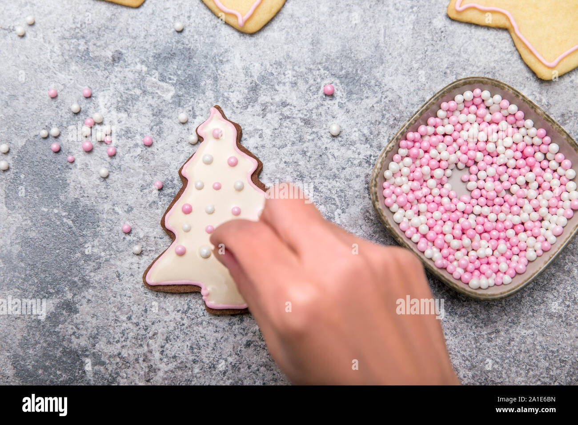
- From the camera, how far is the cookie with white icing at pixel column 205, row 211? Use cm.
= 23
